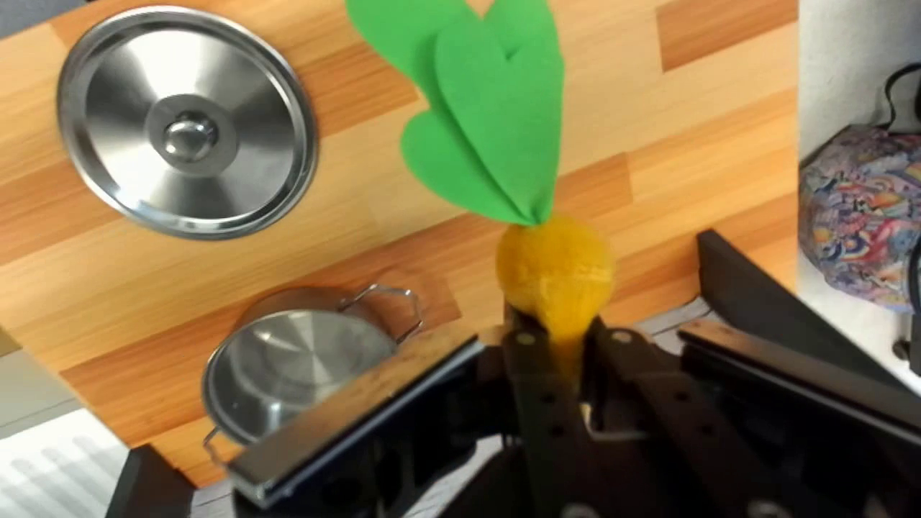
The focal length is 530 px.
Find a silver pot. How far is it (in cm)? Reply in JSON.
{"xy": [308, 340], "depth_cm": 28.4}
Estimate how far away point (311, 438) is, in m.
0.093
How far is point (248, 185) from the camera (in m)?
0.236
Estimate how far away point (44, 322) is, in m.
0.256
